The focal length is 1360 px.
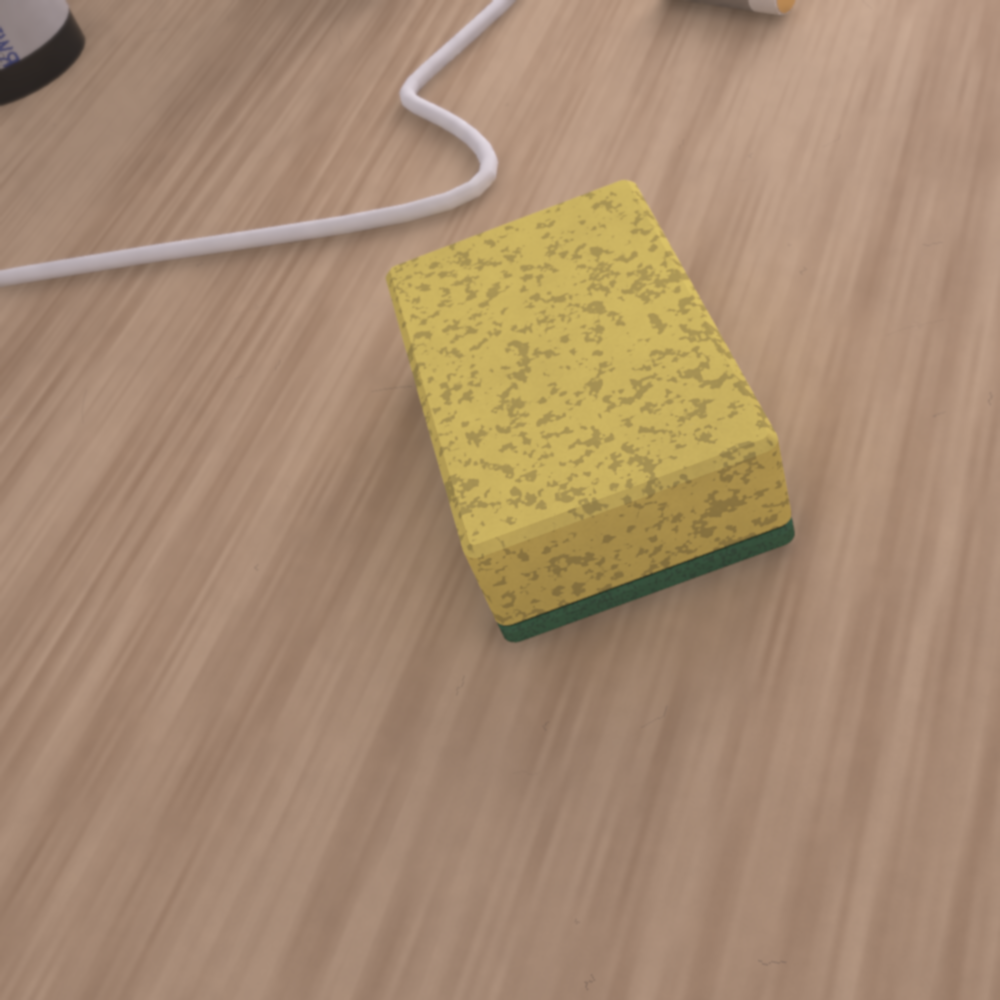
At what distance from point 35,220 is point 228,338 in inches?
5.11

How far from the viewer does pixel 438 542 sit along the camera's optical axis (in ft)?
1.10

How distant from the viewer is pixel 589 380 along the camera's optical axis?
30.9 cm

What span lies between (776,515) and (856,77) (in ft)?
0.61

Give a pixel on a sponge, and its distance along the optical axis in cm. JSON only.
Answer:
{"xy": [585, 413], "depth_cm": 30.2}

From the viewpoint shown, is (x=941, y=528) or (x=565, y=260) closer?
(x=941, y=528)

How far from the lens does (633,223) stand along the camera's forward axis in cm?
34.3

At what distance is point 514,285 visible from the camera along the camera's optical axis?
0.34 metres

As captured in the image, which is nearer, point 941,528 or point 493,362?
point 941,528

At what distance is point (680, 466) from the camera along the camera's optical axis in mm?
284

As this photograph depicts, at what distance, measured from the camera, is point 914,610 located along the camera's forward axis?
0.940 feet

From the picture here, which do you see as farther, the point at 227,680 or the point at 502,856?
the point at 227,680

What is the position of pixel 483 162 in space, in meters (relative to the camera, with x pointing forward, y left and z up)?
(0.432, 0.005, 0.108)

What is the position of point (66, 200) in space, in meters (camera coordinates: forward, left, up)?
(0.501, 0.160, 0.111)

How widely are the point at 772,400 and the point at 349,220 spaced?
0.534ft

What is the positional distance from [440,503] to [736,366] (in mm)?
86

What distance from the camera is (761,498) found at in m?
0.29

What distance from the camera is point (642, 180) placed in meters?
0.41
